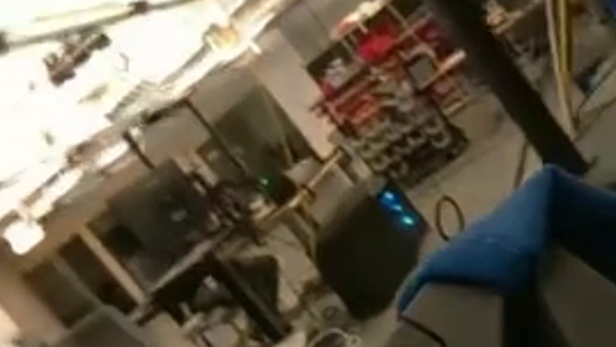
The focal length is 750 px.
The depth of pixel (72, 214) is 5.05 m.
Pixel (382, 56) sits 5.10 m from the camera.
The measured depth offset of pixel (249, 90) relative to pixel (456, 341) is 5.01 m.
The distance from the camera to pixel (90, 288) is 5.04 m.
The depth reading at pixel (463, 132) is 5.14 m.
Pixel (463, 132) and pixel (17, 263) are 2.98 m apart.
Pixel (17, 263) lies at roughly 5.02 m from the camera.
